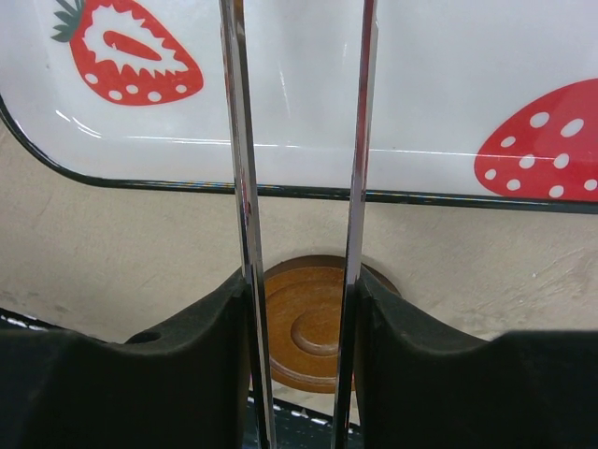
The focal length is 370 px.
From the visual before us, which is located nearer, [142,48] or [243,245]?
[142,48]

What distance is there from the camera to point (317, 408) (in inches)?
11.31

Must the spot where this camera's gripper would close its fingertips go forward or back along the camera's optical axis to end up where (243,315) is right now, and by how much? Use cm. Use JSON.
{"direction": "back", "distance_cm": 4.9}

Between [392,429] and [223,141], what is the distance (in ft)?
0.490

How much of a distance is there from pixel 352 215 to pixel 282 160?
0.048 metres

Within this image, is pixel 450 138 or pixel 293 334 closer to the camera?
pixel 450 138

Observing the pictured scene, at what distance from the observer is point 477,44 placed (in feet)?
0.514

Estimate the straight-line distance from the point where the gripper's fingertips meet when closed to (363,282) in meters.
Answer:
0.041

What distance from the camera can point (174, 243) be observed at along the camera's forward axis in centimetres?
21.9

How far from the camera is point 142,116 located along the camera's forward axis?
0.178m

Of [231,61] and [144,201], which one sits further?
[144,201]

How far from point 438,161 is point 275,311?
0.128 meters

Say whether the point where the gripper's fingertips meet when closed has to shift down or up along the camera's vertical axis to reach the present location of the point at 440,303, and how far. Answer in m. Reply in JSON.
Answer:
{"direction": "down", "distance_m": 0.031}

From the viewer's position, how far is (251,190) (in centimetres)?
18.8

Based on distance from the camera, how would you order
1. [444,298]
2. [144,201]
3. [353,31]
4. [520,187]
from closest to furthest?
[353,31] < [520,187] < [144,201] < [444,298]

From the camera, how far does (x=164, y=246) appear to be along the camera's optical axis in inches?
8.69

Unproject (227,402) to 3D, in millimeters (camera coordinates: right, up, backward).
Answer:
(-18, -39, -82)

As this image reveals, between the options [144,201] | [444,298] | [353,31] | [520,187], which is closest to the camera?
[353,31]

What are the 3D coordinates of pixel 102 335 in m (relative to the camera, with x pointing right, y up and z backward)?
(-0.146, -0.076, -0.262)

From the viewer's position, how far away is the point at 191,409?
6.2 centimetres

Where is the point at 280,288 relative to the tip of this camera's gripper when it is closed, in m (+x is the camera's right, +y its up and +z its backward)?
(-0.013, -0.019, -0.068)

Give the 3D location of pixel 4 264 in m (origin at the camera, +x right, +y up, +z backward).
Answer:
(-0.195, -0.022, -0.235)

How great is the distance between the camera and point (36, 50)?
16.5 centimetres

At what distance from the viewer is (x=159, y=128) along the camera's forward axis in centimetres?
18.1

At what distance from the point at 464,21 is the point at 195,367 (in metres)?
0.167

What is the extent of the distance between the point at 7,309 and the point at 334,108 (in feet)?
0.861

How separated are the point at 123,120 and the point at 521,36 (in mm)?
186
